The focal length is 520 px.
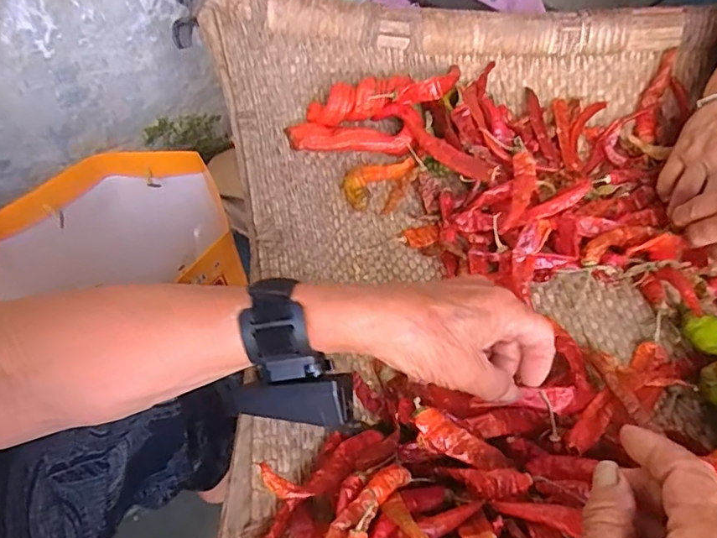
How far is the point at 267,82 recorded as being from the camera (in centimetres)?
51.5

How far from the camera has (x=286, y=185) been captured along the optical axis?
46.9 centimetres

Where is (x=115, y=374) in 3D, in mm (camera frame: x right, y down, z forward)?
(-128, 56, 273)

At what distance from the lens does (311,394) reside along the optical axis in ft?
0.976

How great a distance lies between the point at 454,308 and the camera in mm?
282

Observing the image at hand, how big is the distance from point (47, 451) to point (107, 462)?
0.035m

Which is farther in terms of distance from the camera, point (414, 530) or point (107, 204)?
point (107, 204)

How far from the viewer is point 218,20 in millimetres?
512

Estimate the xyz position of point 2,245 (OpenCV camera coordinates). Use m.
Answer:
(-0.412, -0.026, 0.609)

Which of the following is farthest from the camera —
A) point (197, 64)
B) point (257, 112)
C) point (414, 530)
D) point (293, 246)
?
point (197, 64)

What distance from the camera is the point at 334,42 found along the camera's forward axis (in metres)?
0.531

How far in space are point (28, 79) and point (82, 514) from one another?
538 millimetres

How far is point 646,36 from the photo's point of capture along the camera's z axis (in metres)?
0.563

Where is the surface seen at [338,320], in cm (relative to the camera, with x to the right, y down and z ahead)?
(-1.1, 2.8, 27.5)

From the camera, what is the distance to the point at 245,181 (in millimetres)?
456

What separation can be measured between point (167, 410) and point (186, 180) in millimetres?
404

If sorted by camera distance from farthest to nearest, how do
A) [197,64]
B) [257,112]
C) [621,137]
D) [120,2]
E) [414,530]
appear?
[197,64]
[120,2]
[621,137]
[257,112]
[414,530]

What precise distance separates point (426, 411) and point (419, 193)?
24.2 centimetres

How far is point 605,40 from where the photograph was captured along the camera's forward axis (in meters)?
0.560

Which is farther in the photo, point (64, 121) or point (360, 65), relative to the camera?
point (64, 121)

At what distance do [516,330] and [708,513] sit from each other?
0.424 ft

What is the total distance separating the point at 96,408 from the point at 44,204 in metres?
0.446

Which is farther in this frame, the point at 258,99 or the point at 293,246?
the point at 258,99
